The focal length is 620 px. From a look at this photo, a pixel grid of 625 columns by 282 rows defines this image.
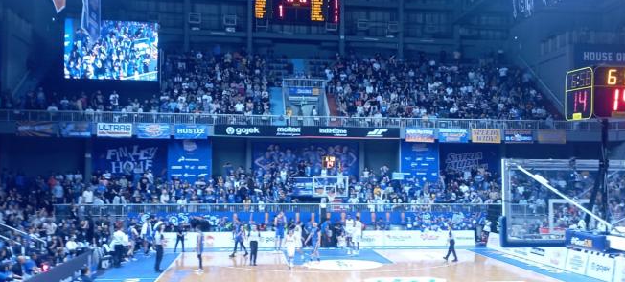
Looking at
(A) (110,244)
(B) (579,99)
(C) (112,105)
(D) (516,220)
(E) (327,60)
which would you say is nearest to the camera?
(B) (579,99)

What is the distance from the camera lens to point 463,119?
122 feet

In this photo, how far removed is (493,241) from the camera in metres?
29.5

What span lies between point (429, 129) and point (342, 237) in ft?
32.9

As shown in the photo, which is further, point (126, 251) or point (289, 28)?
point (289, 28)

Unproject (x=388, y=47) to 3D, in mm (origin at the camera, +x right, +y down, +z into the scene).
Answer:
(5859, -7177, 47784)

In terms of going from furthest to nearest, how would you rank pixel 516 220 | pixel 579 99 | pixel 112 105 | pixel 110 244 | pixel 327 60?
pixel 327 60, pixel 112 105, pixel 110 244, pixel 516 220, pixel 579 99

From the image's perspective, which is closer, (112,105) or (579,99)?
(579,99)

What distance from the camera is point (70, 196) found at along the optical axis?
32.3 m

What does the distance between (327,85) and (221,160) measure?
341 inches

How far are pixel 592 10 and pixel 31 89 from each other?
37.0m

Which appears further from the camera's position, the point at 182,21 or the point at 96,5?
the point at 182,21

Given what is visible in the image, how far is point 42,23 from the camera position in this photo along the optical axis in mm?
39122

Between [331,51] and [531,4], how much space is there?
1831 cm

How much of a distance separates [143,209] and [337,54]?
20.6m

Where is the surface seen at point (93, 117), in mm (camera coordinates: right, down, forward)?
(-11746, -1254, 34105)

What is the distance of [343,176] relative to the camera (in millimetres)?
35607

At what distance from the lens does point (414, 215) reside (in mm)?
32113

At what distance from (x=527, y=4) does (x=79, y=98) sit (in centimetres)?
2585

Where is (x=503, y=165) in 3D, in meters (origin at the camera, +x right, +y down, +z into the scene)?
(6.28, 0.80, 20.19)

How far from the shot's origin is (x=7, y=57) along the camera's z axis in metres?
34.1

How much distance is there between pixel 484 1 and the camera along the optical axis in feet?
139

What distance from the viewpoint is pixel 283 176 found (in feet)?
116
